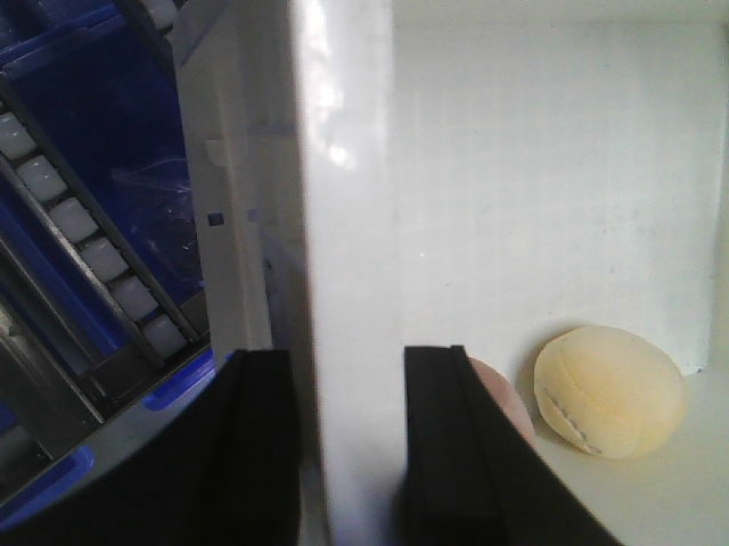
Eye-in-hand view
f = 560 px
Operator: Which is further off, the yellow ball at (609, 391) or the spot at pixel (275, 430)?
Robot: the yellow ball at (609, 391)
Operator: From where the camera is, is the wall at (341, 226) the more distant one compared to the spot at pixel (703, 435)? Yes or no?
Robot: no
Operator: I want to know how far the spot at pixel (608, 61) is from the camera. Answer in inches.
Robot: about 13.8 in
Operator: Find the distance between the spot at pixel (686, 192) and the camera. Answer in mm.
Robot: about 389 mm
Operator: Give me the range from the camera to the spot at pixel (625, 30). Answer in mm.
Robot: about 351 mm
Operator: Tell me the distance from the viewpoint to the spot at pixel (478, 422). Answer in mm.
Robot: about 81 mm
